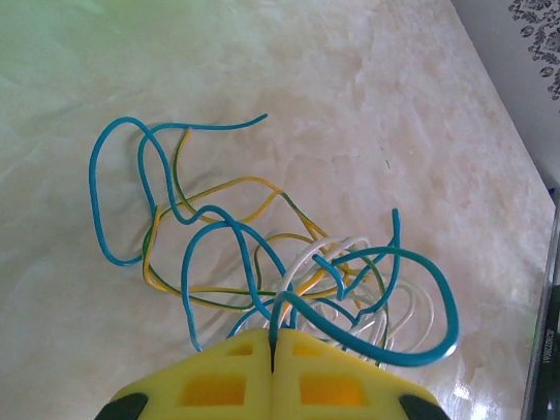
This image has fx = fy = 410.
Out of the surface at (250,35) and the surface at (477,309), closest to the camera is the surface at (250,35).
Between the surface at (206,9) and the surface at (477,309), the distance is 0.279m.
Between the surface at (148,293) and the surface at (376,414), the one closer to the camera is the surface at (376,414).
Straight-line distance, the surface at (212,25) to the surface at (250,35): 0.025m.
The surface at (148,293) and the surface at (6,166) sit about 0.062m from each other.
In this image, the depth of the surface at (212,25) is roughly 0.205m.
